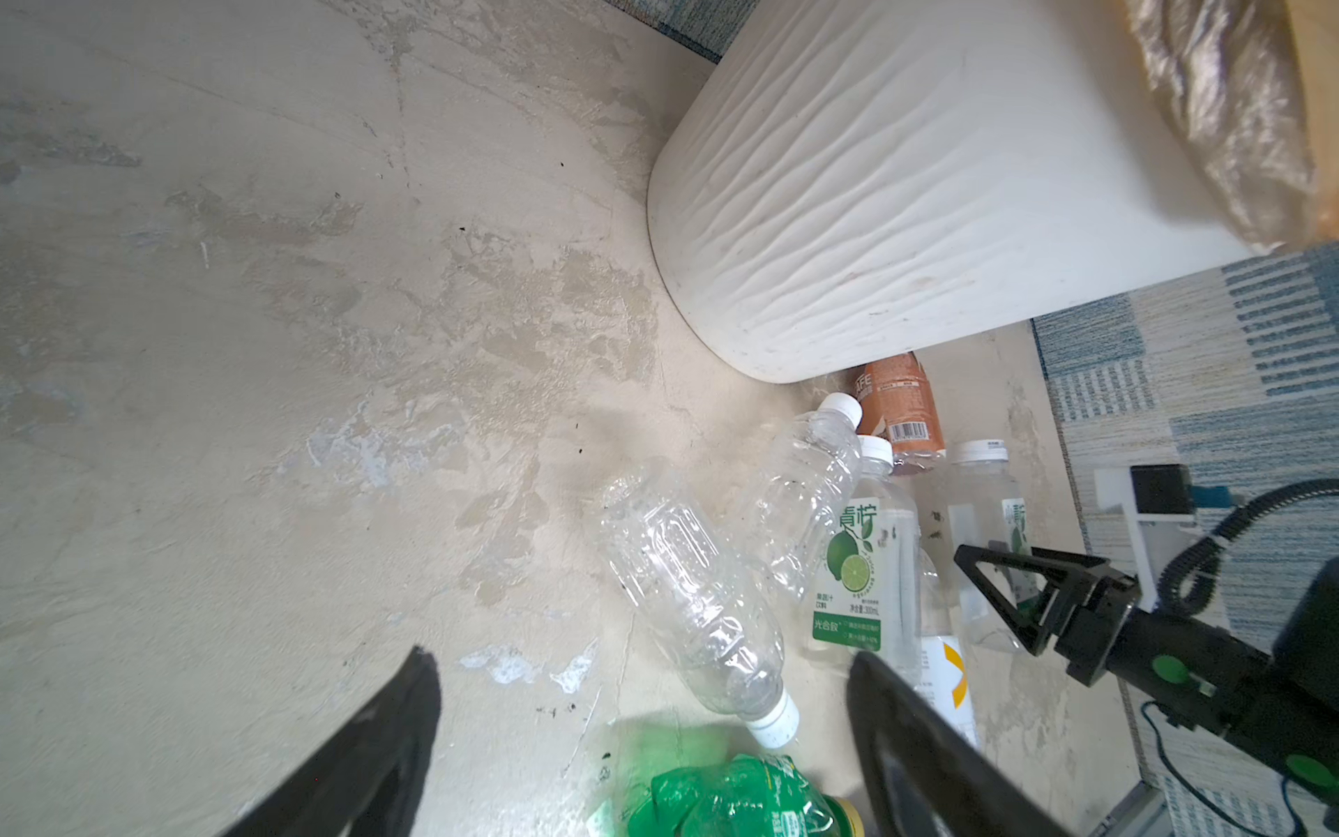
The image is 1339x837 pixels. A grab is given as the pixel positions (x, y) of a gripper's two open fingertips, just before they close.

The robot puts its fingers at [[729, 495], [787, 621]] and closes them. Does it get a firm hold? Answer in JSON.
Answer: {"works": true}

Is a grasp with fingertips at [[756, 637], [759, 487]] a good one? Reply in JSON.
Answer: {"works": false, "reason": "too_narrow"}

